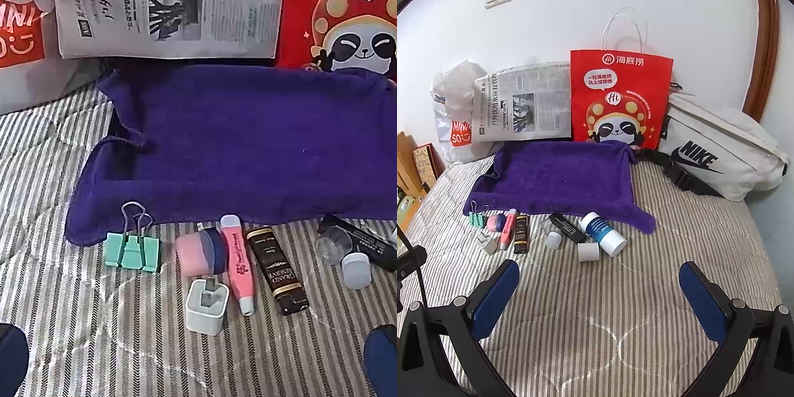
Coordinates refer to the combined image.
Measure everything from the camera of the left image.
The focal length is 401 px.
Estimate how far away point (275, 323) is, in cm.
27.8
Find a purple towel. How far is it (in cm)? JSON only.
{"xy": [263, 151], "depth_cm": 39.9}
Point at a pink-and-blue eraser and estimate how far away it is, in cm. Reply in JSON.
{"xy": [201, 253], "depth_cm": 30.0}
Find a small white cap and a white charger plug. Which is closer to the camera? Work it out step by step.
Small white cap: pixel (356, 270), depth ≈ 29.1 cm
White charger plug: pixel (207, 306), depth ≈ 25.9 cm
Depths: 25.9 < 29.1
Closer: white charger plug
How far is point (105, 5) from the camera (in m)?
0.371
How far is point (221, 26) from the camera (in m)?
0.424
